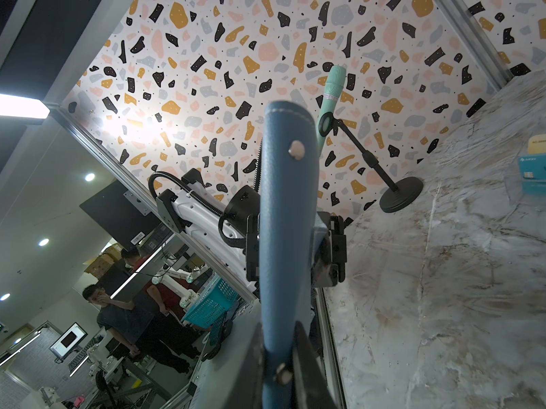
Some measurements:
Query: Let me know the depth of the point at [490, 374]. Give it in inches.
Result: Roughly 9.0 inches
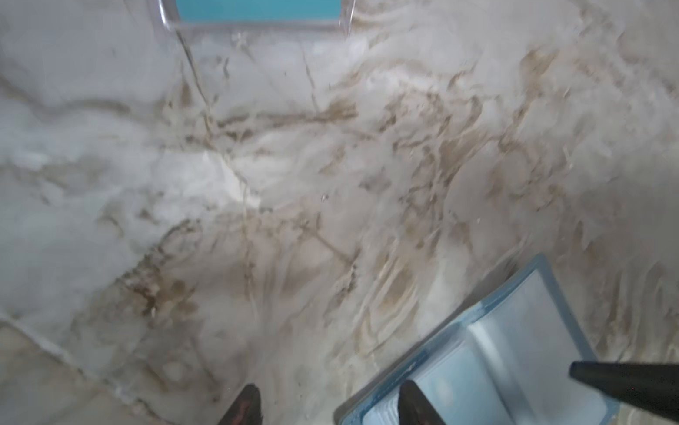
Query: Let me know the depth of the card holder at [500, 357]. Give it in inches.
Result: Roughly 6.4 inches
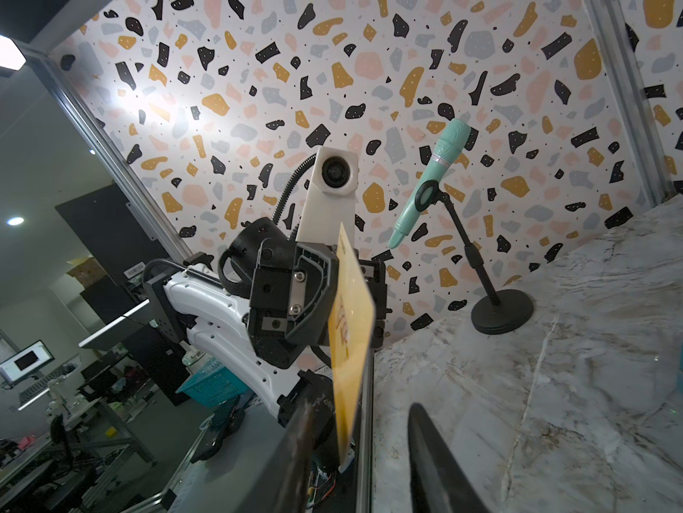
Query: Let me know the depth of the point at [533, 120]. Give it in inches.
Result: Roughly 23.1 inches
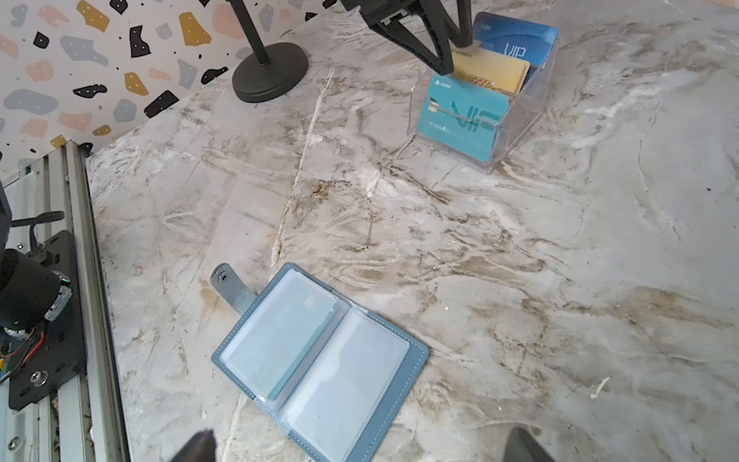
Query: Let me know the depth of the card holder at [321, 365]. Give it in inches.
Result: Roughly 11.9 inches
